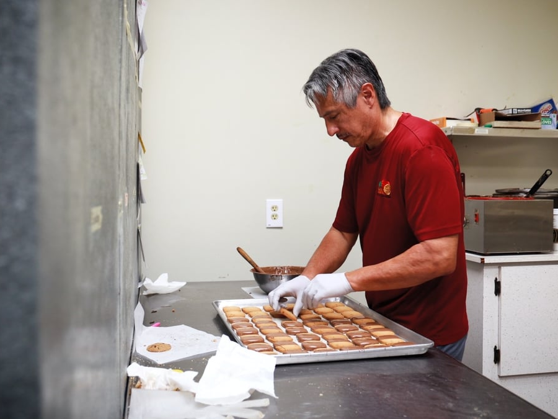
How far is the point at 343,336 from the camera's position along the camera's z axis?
134cm

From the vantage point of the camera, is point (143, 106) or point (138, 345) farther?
point (143, 106)

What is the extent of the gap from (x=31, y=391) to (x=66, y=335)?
7cm

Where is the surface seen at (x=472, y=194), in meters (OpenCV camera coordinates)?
(1.23, -0.09, 3.16)

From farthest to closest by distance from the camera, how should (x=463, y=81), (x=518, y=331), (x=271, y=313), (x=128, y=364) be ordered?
(x=463, y=81)
(x=518, y=331)
(x=271, y=313)
(x=128, y=364)

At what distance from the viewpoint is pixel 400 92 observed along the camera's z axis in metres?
2.96

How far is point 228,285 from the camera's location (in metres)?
2.29

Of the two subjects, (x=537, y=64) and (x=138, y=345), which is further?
(x=537, y=64)

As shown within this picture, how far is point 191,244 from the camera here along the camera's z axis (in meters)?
2.68

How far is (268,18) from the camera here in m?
2.74

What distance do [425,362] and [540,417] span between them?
33cm

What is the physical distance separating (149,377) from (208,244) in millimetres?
1724

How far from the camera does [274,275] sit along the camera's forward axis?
1.91 metres

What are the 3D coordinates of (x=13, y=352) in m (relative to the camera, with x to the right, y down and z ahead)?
(-0.15, 0.08, 0.28)

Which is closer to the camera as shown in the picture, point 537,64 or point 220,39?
point 220,39

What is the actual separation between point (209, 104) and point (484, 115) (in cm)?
157

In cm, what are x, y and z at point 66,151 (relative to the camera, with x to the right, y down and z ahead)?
(-16, -4, 36)

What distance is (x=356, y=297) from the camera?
2.89 metres

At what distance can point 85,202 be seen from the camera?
436mm

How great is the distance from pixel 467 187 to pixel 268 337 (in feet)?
7.37

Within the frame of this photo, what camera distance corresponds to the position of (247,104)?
9.00 feet

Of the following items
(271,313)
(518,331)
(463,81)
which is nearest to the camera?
(271,313)

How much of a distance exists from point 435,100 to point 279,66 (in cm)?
99
